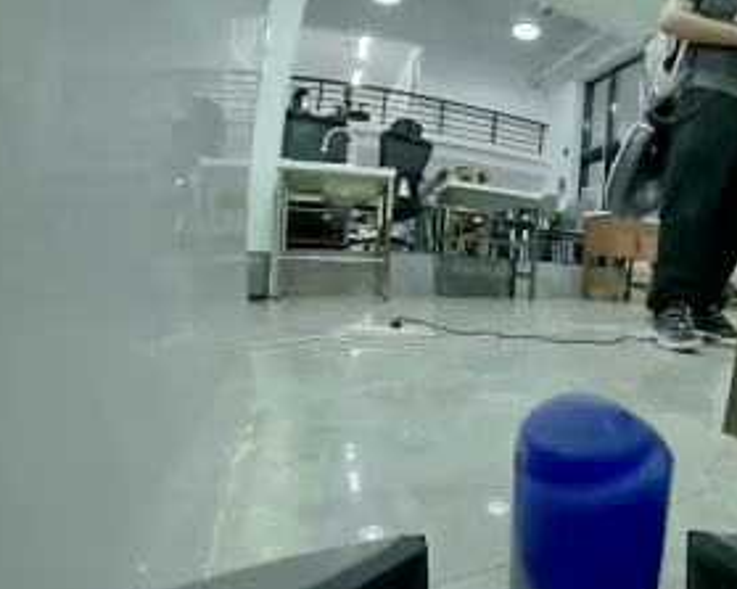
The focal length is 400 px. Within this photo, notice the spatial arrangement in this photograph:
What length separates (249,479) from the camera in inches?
16.86

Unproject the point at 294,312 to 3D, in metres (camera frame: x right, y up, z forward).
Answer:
(-0.335, -0.081, 1.944)

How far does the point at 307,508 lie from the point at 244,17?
50.8 centimetres

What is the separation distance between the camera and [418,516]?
32.8 centimetres

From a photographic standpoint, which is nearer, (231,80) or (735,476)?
(735,476)

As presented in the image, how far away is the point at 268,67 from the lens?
271.5 centimetres

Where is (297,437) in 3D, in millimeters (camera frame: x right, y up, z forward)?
(-99, -180, 532)

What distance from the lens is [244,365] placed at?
0.658 metres

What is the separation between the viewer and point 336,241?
3.258m

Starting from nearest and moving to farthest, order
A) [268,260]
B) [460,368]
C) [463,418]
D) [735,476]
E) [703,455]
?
[735,476] < [703,455] < [463,418] < [460,368] < [268,260]

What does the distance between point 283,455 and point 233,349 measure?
16.7 cm

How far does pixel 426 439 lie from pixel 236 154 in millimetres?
439

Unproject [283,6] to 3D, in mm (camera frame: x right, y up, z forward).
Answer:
(-733, 1954, 2701)

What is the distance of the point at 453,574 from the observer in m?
0.245

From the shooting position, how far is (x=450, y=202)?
2.892 metres

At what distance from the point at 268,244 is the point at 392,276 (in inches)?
35.25

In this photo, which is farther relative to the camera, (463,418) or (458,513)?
(463,418)

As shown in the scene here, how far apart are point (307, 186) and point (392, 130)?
1.064m

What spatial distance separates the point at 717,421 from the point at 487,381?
42.5 cm

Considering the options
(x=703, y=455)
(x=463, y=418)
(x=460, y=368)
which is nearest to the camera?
(x=703, y=455)

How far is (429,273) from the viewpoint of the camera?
10.322 feet

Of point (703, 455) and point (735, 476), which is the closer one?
point (735, 476)

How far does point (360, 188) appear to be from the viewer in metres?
2.683
